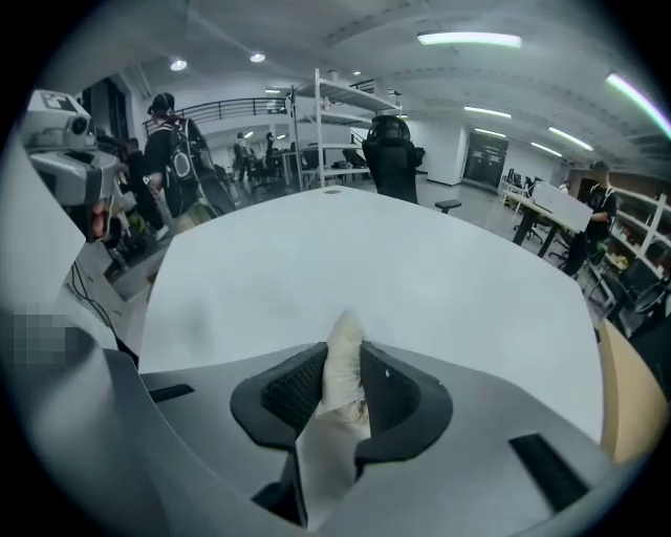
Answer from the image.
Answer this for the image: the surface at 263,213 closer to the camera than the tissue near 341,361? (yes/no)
no
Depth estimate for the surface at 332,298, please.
Approximately 0.161 metres.
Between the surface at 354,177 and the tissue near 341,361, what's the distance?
About 4.281 metres apart.
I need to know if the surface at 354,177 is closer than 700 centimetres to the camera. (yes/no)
yes
